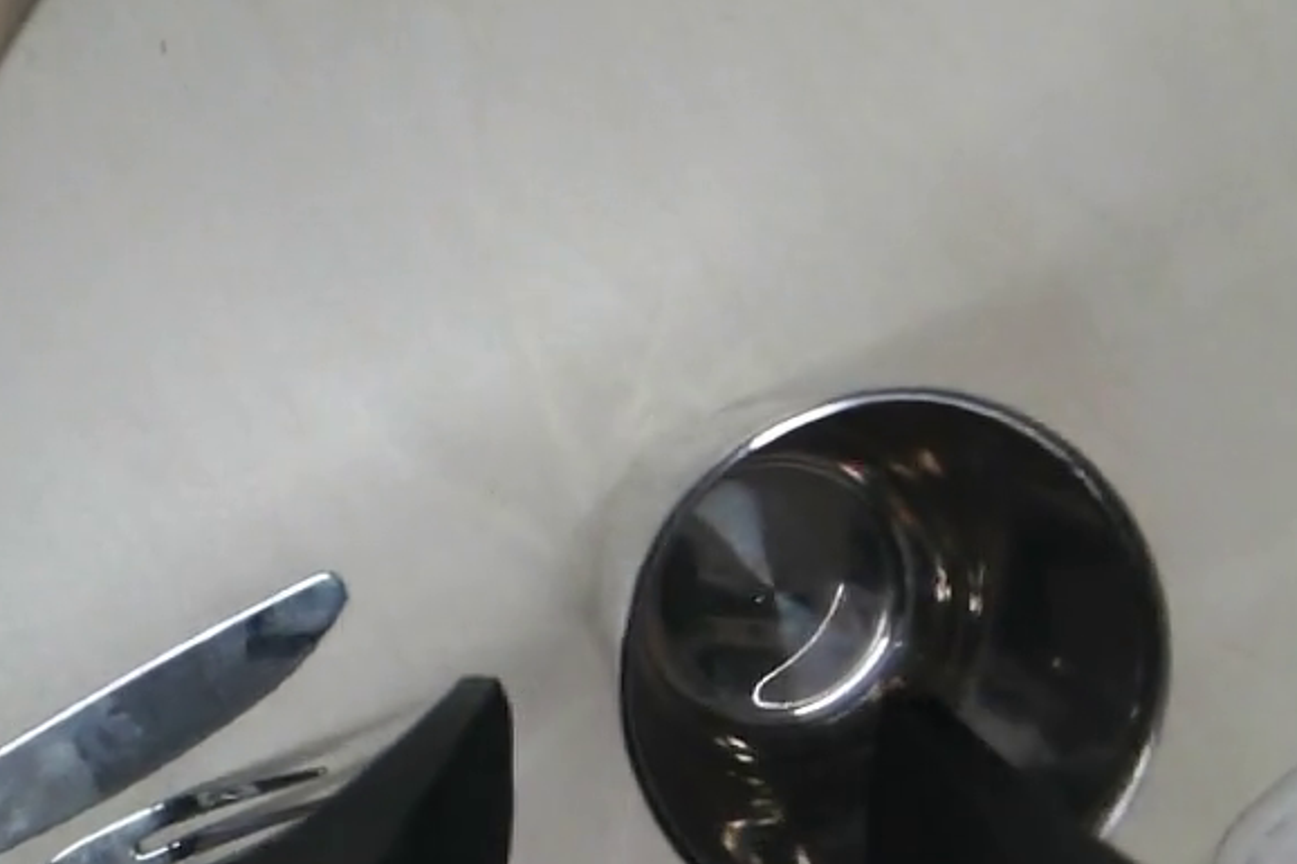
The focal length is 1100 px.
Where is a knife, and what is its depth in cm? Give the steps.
Pixel: (151, 710)
Edge pixels: (119, 681), (165, 763)
Span in the image = sqrt((165 - 119)^2 + (763 - 681)^2) = 94 px
Real span ≈ 1.7 cm
Distance = focal length * real span / span in the image = 1100 * 1.7 / 94 = 19.9 cm
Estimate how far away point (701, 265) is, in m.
0.214
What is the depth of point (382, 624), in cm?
20.9
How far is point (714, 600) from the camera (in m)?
0.211
